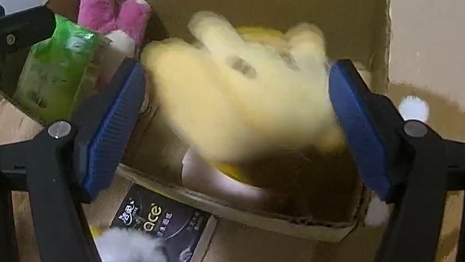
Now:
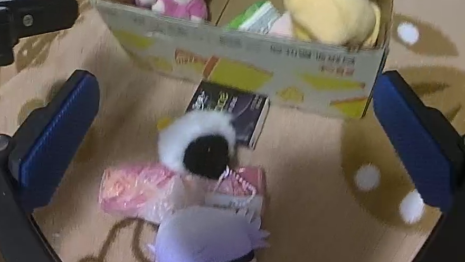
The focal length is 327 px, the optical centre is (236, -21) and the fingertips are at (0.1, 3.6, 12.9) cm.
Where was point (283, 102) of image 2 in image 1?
[234, 216]
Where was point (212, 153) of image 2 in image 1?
out of view
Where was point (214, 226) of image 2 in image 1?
out of view
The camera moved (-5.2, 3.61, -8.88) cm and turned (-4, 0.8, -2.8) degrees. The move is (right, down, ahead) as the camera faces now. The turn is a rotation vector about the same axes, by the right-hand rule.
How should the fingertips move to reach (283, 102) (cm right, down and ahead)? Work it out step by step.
In image 1: (234, 216)
Lens distortion: too large to triangulate
Estimated depth ~ 26.4 cm
Right of the camera ~ 4.0 cm
Down from the camera ~ 10.5 cm
Offset = (right, down, depth) - fingertips = (4.0, 10.5, 26.4) - (0.1, 3.6, 12.9) = (3.9, 6.9, 13.5) cm
Between the fingers? no
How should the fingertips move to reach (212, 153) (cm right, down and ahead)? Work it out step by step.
In image 1: out of view, so can't triangulate
Estimated depth ~ 21.1 cm
Right of the camera ~ -1.7 cm
Down from the camera ~ 12.6 cm
Offset = (right, down, depth) - fingertips = (-1.7, 12.6, 21.1) - (0.1, 3.6, 12.9) = (-1.8, 9.0, 8.2) cm
Between the fingers? no
